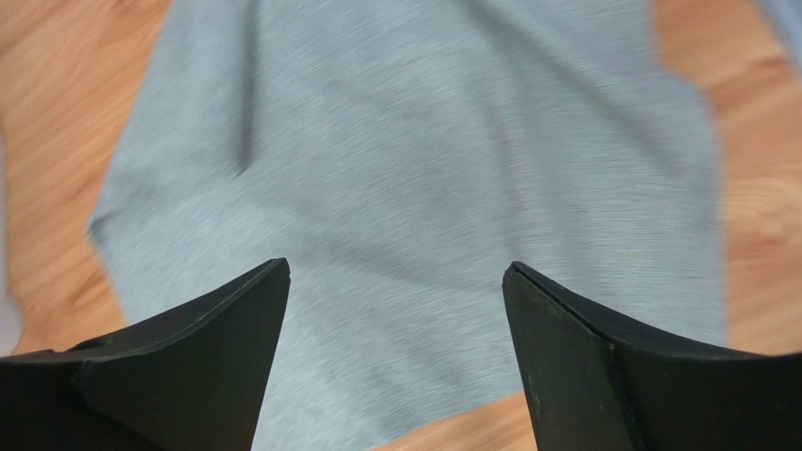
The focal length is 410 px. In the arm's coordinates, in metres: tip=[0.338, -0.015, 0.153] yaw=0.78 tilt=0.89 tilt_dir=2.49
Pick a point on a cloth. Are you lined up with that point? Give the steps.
Cloth: pixel (405, 143)
Going straight down, the gripper lands at: (430, 248)
Gap right in the image ≈ -0.017 m
Gap up in the image ≈ 0.075 m
Image right, in the arm's axes = (cos(yaw), sin(yaw)) = (cos(0.78), sin(0.78)) = (0.711, 0.703)
Image up, in the arm's axes = (-sin(yaw), cos(yaw)) = (-0.703, 0.711)
Move = gap right * image right + gap up * image up = -0.017 * (0.711, 0.703) + 0.075 * (-0.703, 0.711) = (-0.065, 0.041) m
Goal = tip + move = (0.338, -0.015) + (-0.065, 0.041) = (0.273, 0.026) m
Distance to move = sqrt((-0.065)^2 + 0.041^2) = 0.077 m
Lined up (within 0.02 m)? 0.077 >= 0.02, so no
